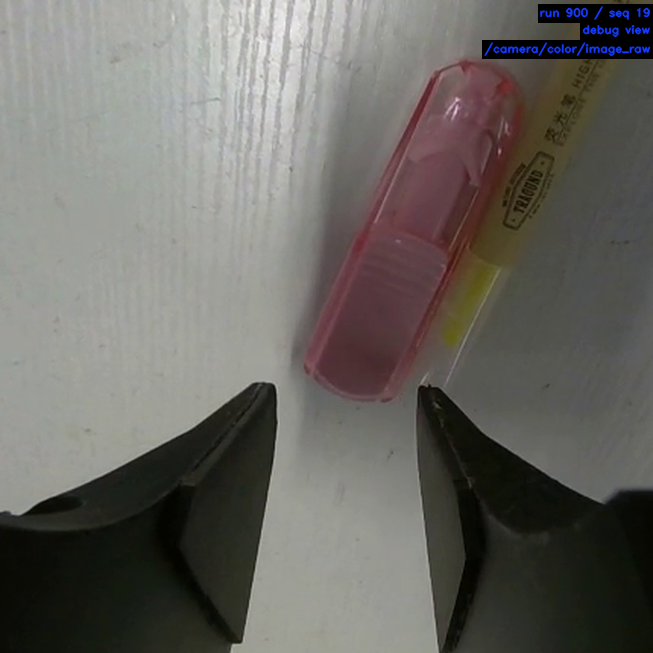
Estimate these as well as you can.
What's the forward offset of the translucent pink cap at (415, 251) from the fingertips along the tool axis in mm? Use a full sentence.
The along-axis distance from the fingertips to the translucent pink cap at (415, 251) works out to 19mm.

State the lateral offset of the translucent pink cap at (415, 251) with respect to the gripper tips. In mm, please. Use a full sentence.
The lateral offset of the translucent pink cap at (415, 251) from the gripper fingertips is 17mm to the right.

